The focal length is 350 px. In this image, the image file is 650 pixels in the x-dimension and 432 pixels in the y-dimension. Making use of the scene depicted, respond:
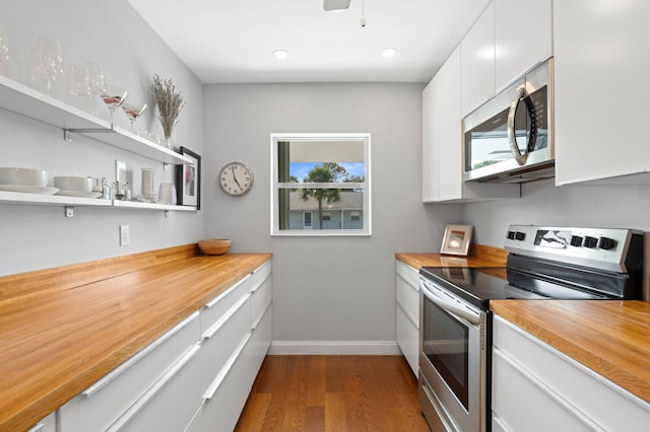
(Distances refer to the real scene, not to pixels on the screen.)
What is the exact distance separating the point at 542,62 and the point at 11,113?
2064 millimetres

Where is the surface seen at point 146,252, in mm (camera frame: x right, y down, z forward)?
(-1112, 225, 2207)

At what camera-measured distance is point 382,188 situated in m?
3.23

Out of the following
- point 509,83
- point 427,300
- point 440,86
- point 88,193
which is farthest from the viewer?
point 440,86

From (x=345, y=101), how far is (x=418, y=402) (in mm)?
2486

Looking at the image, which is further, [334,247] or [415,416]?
[334,247]

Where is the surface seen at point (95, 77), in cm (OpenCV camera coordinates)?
(-97, -59, 150)

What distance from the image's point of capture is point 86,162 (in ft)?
5.47

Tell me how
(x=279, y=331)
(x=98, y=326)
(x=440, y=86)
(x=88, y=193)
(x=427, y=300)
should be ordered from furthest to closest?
1. (x=279, y=331)
2. (x=440, y=86)
3. (x=427, y=300)
4. (x=88, y=193)
5. (x=98, y=326)

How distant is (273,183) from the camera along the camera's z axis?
339 centimetres

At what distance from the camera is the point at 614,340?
90 cm

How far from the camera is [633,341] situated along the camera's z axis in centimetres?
89

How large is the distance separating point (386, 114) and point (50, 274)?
2725mm

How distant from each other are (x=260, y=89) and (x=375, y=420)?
280 cm

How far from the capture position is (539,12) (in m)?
1.47

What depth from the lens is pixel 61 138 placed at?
1.52m

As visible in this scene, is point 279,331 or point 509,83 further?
point 279,331

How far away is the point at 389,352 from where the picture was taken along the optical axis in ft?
10.4

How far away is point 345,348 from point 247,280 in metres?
1.40

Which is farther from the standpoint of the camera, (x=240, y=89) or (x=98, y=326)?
(x=240, y=89)

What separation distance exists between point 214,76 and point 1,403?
300 cm

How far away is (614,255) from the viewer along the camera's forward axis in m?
1.40

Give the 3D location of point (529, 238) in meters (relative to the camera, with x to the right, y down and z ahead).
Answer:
(1.13, 0.13, 1.96)
